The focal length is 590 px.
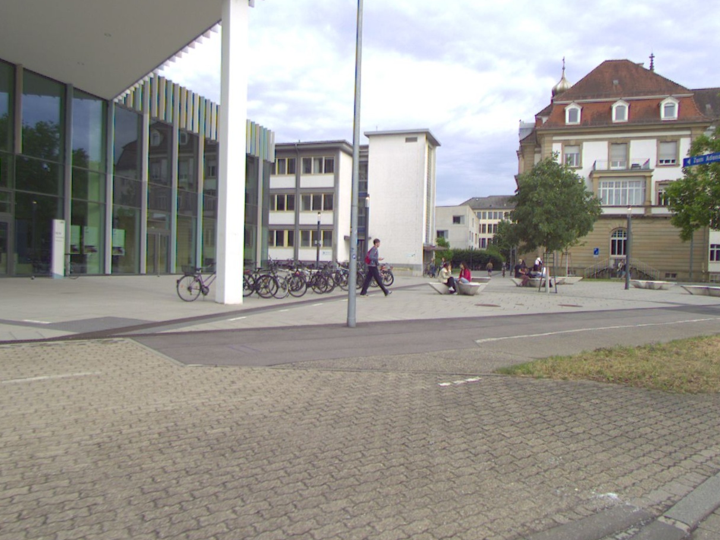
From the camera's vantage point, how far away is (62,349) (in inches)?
300

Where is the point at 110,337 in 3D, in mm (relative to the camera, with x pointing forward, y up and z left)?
(8833, -986, 3806)

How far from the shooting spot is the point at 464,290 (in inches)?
870

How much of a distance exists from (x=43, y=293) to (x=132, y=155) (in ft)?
46.7

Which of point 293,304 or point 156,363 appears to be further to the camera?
point 293,304

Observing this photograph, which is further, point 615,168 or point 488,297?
point 615,168

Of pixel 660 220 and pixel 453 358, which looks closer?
pixel 453 358

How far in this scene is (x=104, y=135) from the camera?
26.7 meters

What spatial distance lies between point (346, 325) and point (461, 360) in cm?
351

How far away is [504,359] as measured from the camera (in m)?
8.51

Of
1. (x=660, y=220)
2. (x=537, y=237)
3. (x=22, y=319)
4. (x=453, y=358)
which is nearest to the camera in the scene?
(x=453, y=358)

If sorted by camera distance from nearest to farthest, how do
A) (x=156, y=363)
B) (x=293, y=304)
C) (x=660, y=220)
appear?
(x=156, y=363)
(x=293, y=304)
(x=660, y=220)

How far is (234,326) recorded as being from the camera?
10589 millimetres

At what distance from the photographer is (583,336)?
37.7 feet

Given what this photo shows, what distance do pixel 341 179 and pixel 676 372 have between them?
46474 millimetres

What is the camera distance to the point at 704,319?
1611 centimetres

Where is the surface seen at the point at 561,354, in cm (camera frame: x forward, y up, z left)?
(869, -118, -290)

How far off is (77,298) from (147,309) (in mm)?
2980

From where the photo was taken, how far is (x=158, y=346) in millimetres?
8198

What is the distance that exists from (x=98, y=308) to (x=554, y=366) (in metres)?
9.62

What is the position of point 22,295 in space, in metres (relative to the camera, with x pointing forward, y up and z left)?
(14.81, -0.63, 8.68)

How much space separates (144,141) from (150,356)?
78.6ft

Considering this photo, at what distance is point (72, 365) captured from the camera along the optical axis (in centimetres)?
667
